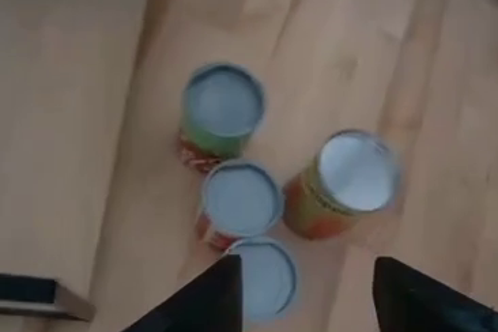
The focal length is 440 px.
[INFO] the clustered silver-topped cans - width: 6.8 cm
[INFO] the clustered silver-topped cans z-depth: 35.0 cm
